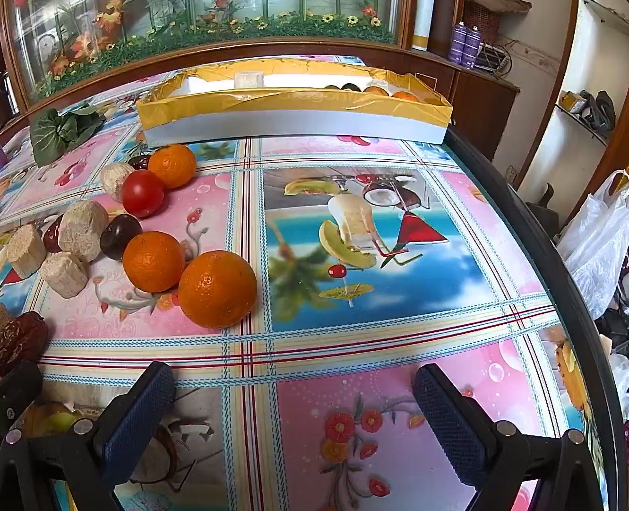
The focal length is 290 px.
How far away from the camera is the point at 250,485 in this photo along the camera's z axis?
0.078m

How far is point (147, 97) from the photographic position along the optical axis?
0.686 ft

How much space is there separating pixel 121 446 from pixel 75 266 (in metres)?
0.113

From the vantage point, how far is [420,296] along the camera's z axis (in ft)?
0.452

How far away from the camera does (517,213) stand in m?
0.186

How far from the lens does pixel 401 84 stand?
0.320 m

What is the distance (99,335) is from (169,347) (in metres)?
0.042

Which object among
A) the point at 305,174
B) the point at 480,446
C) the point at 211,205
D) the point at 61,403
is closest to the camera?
the point at 480,446

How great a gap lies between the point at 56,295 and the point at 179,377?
0.104 m

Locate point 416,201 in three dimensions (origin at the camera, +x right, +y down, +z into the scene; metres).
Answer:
(0.070, -0.038, 0.190)

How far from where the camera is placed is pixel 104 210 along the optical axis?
0.469 feet

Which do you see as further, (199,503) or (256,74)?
(256,74)

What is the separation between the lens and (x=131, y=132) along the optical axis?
26.2 centimetres

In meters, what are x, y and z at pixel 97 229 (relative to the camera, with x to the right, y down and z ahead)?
(-0.121, -0.018, 0.130)

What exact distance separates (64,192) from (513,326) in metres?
0.354

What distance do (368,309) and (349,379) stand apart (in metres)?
0.035

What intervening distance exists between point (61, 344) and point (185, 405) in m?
0.082

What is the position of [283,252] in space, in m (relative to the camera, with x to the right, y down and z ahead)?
(-0.016, -0.002, 0.151)

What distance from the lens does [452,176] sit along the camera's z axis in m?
0.219

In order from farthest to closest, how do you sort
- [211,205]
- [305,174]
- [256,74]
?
[256,74]
[305,174]
[211,205]

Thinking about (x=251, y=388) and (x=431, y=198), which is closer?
(x=251, y=388)

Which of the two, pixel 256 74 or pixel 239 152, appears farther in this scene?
pixel 256 74

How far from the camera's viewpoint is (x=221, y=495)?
2.89 inches
